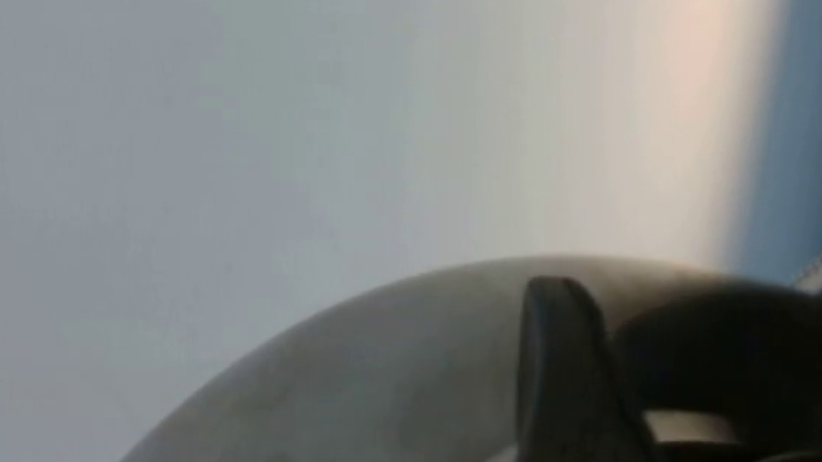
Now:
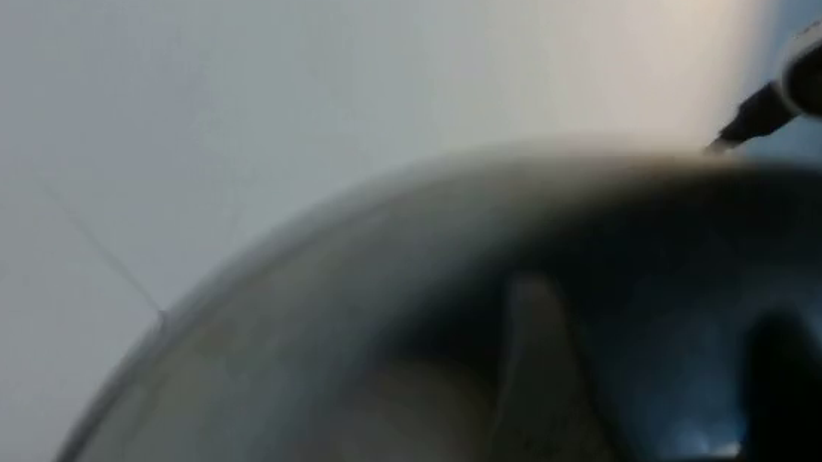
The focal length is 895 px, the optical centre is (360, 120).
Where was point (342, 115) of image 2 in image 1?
[360, 276]
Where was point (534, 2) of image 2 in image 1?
[532, 166]
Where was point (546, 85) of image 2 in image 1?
[543, 241]
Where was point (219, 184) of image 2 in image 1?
[248, 345]
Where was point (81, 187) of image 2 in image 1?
[129, 353]
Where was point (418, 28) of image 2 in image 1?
[429, 194]
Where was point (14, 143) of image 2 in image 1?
[77, 316]
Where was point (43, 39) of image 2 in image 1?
[109, 222]
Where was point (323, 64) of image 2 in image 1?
[344, 230]
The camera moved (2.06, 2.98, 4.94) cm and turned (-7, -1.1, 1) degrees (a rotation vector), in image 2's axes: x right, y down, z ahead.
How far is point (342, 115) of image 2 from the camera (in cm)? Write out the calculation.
In image 1: (360, 276)
Lens distortion: small
With the camera's turn undone = (360, 276) rotated by (7, 1.1, -1) degrees = (379, 165)
Parallax in y = 165 - 115 = 50 px
Pixels from centre = 165 - 120 = 45 px
Depth = (focal length · move down - pixels from centre · move ahead) / parallax = (895 · 2.98 - 45 · 4.94) / 50 = (2667.1 - 222.3) / 50 = 2444.8 / 50 = 48.9 cm
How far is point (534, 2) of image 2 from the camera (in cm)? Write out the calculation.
In image 1: (532, 166)
Lens distortion: small
With the camera's turn undone = (532, 166) rotated by (7, 1.1, -1) degrees = (550, 53)
Parallax in y = 53 - 2 = 51 px
Pixels from centre = 53 - 120 = -67 px
Depth = (focal length · move down - pixels from centre · move ahead) / parallax = (895 · 2.98 - (-67) · 4.94) / 51 = (2667.1 - (-330.98)) / 51 = 2998.08 / 51 = 58.8 cm
